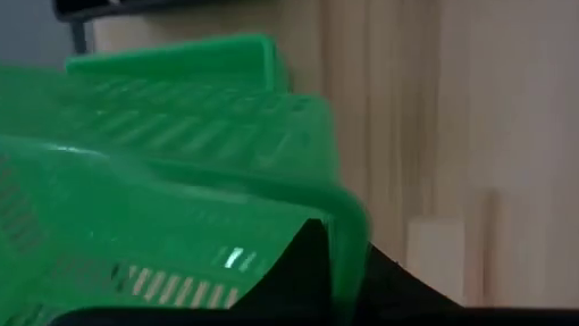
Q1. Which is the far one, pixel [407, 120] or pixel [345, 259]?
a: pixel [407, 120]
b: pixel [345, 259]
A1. a

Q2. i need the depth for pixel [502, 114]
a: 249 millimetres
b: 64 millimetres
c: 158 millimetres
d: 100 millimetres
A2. a

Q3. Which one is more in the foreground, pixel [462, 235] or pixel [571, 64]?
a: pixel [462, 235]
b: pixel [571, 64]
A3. b

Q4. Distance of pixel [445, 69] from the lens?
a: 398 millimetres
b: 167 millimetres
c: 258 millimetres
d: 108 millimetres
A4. c

